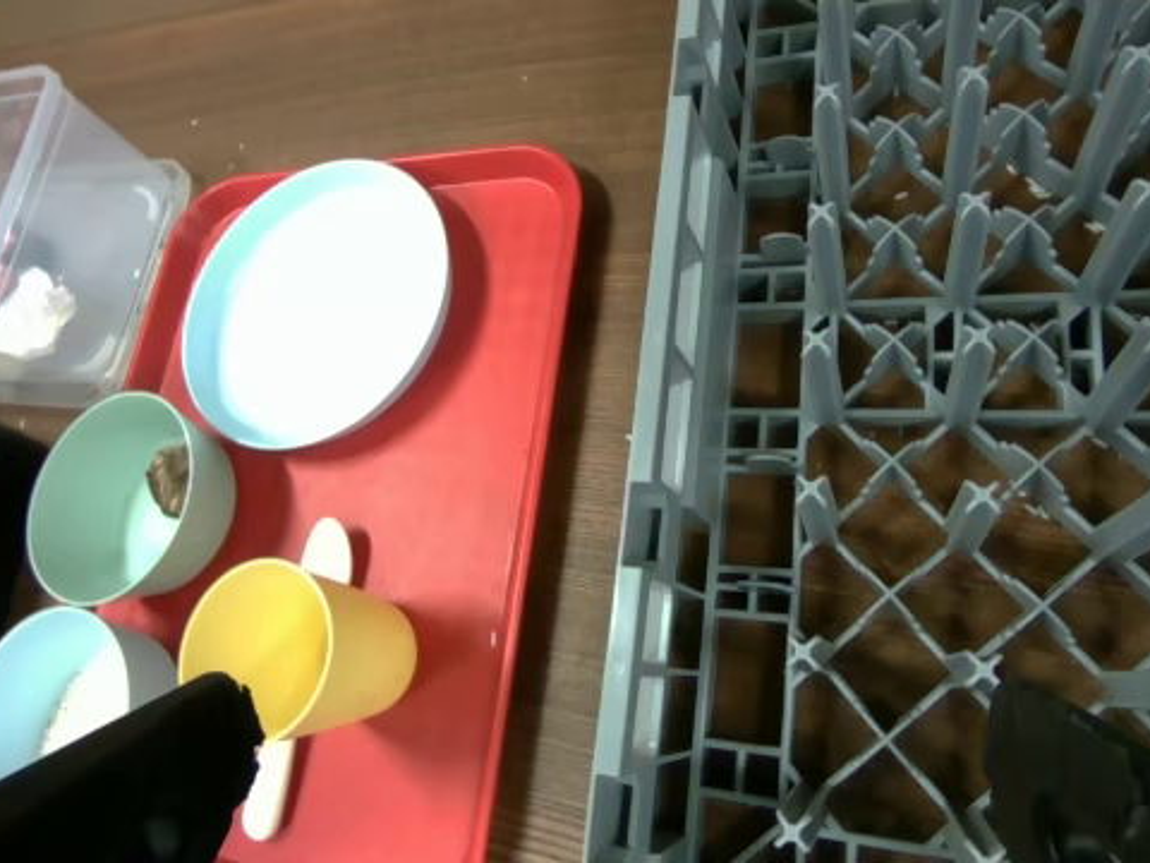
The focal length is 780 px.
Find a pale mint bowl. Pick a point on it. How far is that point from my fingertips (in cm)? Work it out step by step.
Where the fingertips would meet: at (613, 714), depth ≈ 9.5 cm
Pale mint bowl: at (109, 550), depth ≈ 44.4 cm
Ahead = object depth - fingertip depth = 44.4 - 9.5 = 34.9 cm
Right of the fingertips ≈ -29.2 cm
Down from the fingertips ≈ 3.5 cm
Distance = sqrt(ahead^2 + right^2 + down^2) = sqrt(34.9^2 + (-29.2)^2 + 3.5^2) = 45.6 cm
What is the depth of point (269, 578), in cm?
33.0
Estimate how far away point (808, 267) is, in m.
0.331
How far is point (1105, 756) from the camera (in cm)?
7.3
